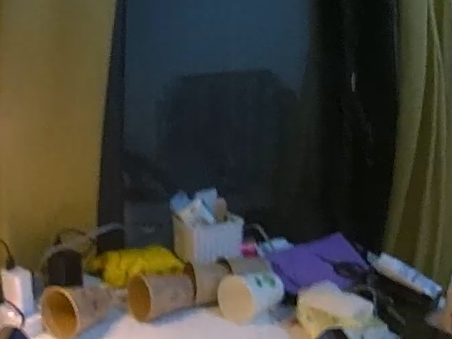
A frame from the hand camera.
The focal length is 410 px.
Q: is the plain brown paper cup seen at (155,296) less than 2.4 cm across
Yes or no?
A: no
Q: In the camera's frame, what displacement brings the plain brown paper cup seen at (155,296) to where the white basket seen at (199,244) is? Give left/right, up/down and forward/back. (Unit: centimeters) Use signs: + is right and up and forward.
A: (6.8, 6.8, 9.9)
